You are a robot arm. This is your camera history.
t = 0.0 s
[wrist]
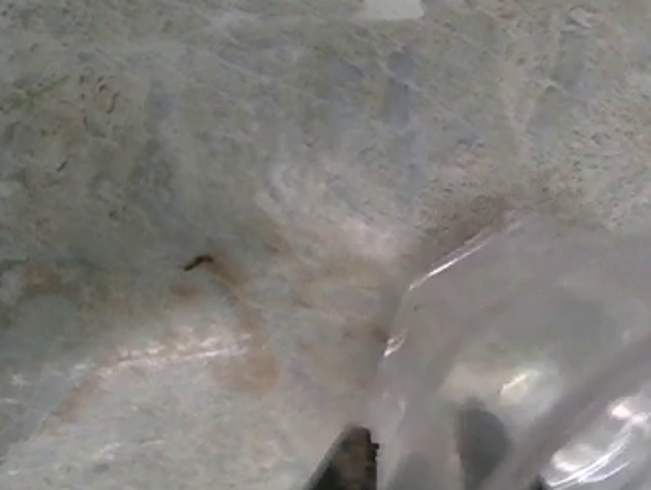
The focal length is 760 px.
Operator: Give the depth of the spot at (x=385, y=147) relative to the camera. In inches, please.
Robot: 5.5 in.
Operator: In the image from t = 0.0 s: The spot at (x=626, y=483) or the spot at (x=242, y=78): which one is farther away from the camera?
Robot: The spot at (x=626, y=483).
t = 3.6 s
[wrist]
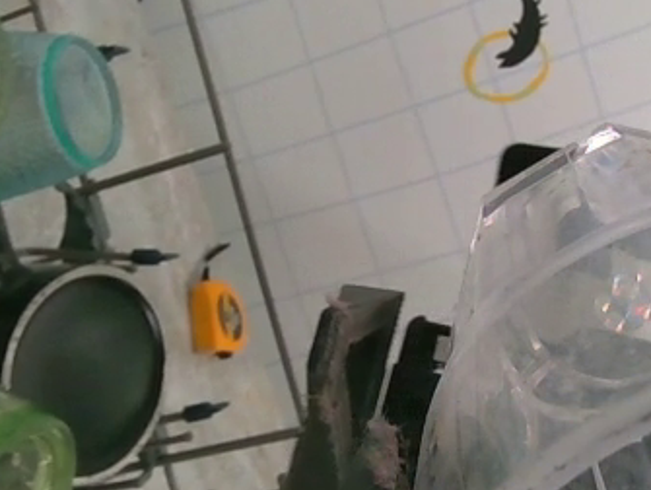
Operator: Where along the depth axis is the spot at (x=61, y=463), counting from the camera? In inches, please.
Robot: 8.7 in.
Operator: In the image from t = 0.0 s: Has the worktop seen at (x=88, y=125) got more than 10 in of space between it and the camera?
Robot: No.
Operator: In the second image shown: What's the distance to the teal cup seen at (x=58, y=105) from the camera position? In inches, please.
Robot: 11.6 in.
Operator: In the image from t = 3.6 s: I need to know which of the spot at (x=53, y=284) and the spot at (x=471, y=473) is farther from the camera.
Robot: The spot at (x=53, y=284).
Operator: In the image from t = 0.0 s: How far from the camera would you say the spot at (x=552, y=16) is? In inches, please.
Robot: 5.5 in.
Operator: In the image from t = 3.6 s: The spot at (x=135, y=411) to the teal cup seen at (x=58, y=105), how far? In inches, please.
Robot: 4.7 in.
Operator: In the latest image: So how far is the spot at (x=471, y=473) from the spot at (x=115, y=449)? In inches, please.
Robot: 9.8 in.
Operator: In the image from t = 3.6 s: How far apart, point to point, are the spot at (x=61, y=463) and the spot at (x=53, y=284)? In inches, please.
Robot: 3.1 in.
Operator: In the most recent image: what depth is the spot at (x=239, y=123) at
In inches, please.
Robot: 30.3 in.
